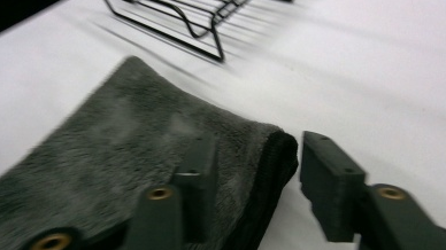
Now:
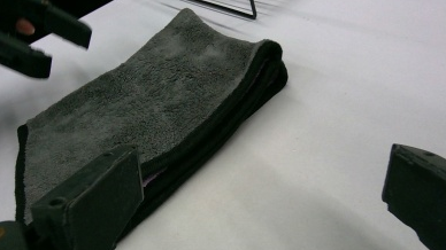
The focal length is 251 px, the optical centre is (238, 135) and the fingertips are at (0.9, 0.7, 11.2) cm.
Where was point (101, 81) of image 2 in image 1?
[4, 191]
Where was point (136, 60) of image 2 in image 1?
[62, 148]
